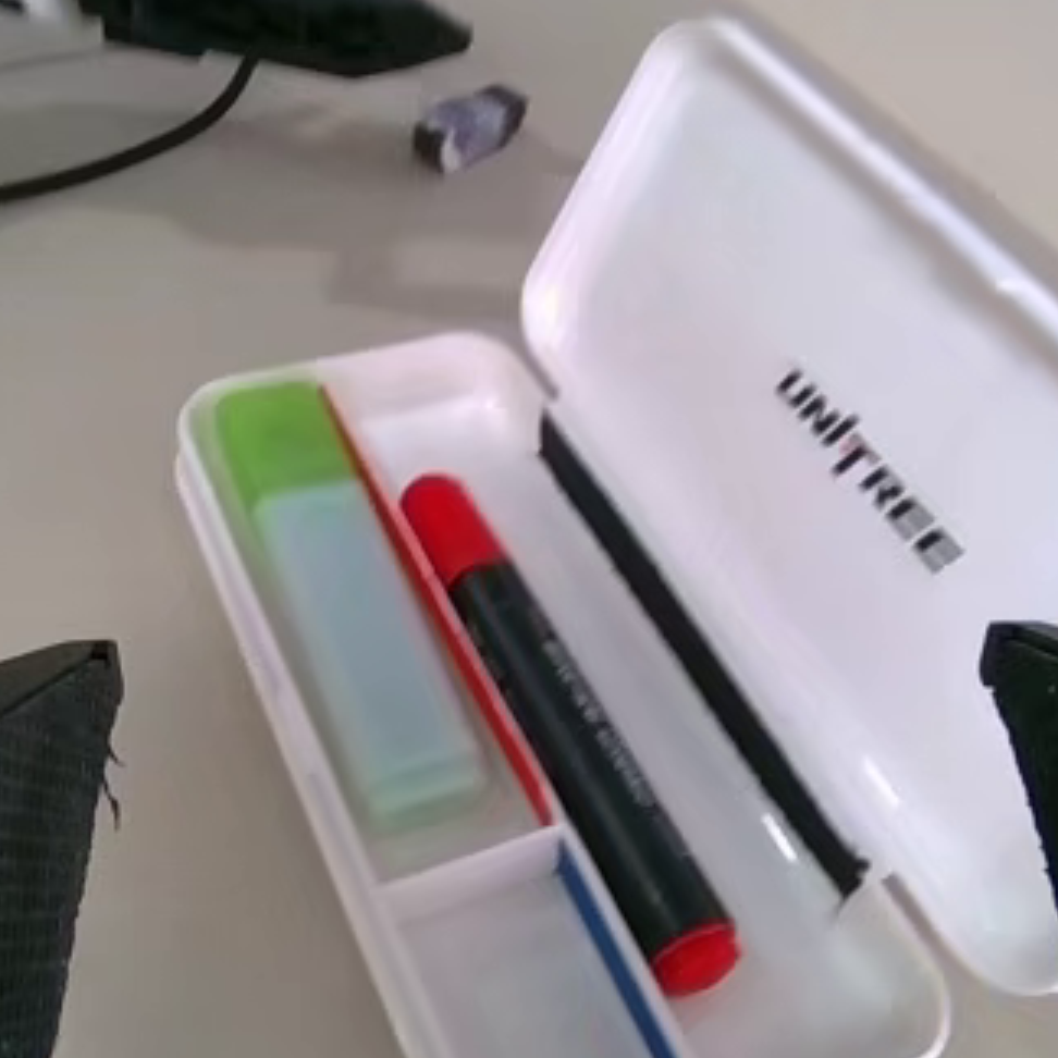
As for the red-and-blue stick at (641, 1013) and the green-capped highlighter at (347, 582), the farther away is the green-capped highlighter.
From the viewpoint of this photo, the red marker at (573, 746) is 24 cm away.
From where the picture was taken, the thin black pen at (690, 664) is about 27 cm away.
